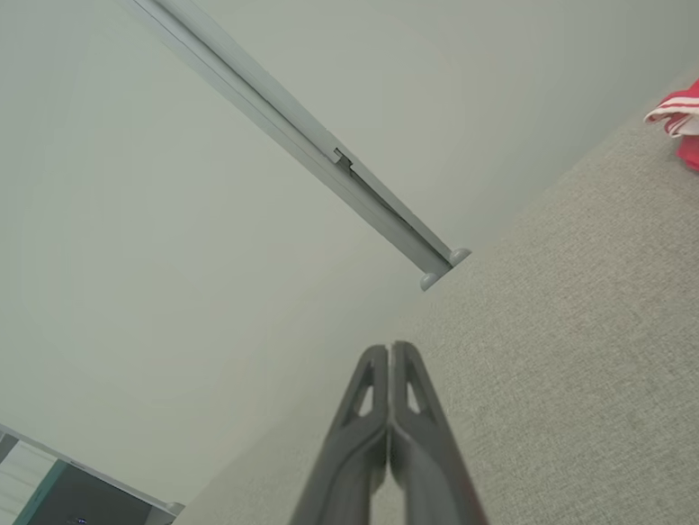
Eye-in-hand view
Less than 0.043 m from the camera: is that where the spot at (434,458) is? No.
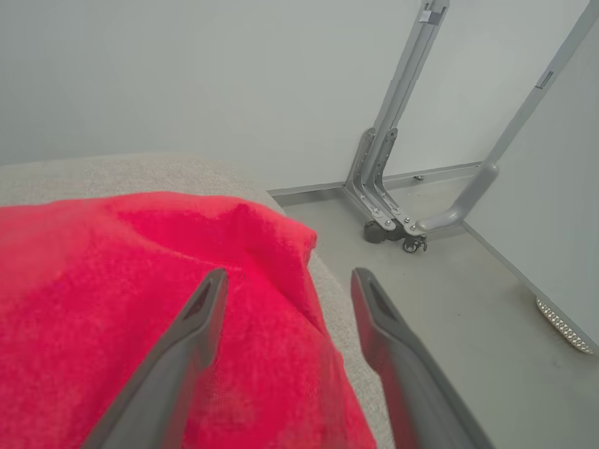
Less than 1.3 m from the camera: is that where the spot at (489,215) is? Yes.
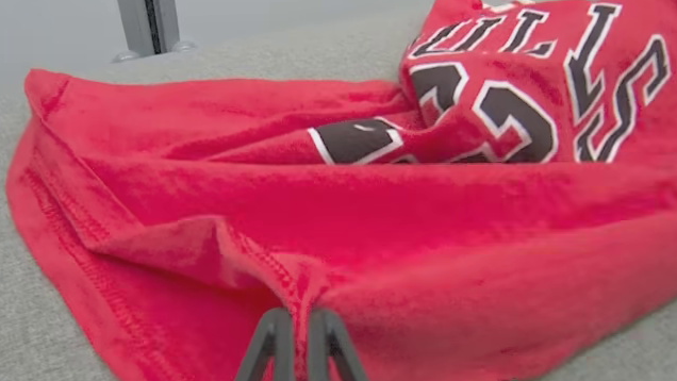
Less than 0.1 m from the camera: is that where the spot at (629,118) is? No.
